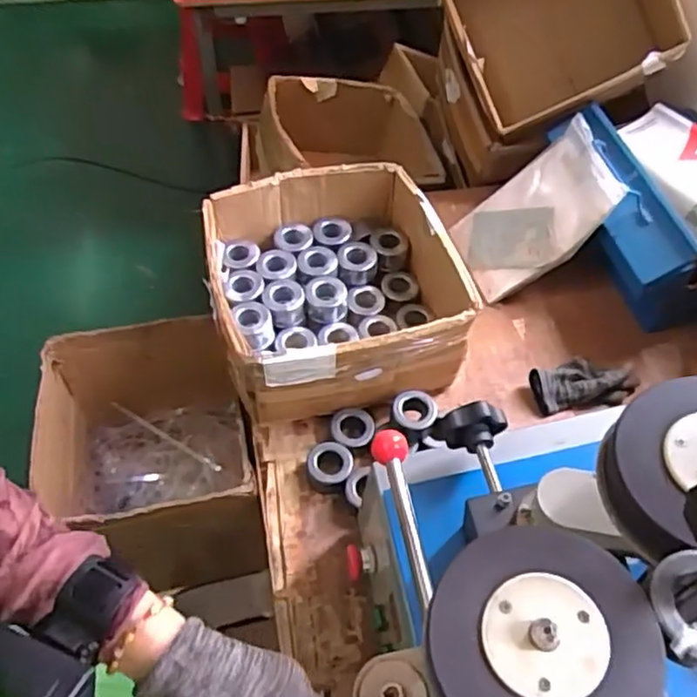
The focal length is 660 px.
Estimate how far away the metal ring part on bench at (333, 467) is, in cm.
88.2
